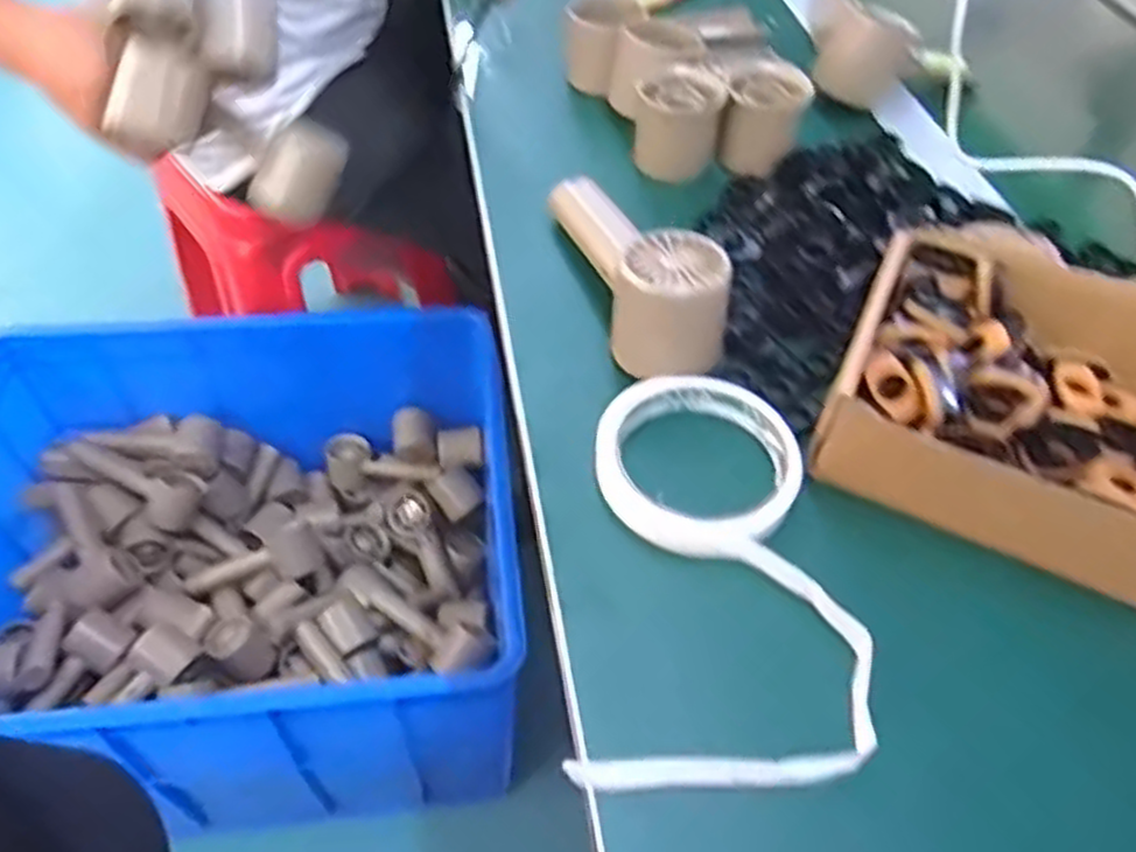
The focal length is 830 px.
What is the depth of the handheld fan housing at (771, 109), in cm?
54.5
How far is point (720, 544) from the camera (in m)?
0.35
